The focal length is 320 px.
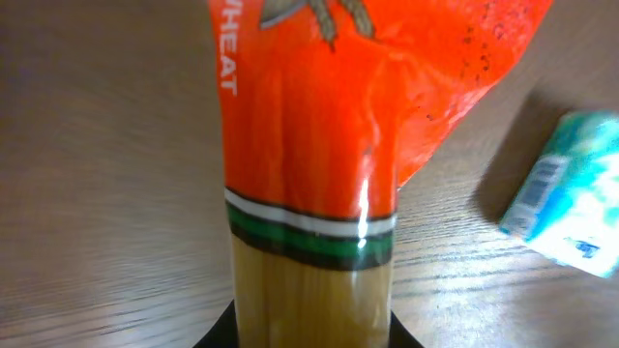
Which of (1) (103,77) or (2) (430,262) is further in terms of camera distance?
(2) (430,262)

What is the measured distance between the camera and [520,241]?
19.5 cm

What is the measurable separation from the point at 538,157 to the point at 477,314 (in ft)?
0.350

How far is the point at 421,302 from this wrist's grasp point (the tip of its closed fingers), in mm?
135

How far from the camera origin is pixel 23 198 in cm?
18.0

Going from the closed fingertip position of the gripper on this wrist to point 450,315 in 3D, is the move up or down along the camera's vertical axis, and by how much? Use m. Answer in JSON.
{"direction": "down", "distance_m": 0.058}

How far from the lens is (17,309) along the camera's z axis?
0.627 ft

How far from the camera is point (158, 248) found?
188 mm

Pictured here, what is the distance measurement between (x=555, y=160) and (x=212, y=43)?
0.655 feet

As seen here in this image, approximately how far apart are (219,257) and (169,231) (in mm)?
33

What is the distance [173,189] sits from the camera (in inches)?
7.18

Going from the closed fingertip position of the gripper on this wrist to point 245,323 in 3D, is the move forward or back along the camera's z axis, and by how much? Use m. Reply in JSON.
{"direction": "back", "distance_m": 0.029}

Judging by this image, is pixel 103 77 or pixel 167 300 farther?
pixel 167 300

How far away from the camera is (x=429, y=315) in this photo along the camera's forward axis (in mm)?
202

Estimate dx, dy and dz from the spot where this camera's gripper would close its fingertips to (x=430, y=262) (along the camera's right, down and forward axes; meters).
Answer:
(0.076, 0.021, 0.100)

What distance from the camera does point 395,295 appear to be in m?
0.198

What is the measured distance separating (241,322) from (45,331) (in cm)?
20.8

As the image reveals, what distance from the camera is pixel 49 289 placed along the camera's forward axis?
0.190 meters

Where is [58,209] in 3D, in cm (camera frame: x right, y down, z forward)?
(-14.8, 2.0, 18.2)

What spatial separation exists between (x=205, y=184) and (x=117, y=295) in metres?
0.091

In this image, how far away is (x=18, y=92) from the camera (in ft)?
0.559

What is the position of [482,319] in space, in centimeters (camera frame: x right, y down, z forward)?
(11.2, 9.4, 20.3)

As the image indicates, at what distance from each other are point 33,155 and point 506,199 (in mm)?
278

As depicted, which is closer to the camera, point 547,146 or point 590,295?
point 547,146

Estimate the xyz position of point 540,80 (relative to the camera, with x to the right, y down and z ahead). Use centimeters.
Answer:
(13.2, -5.4, 17.9)
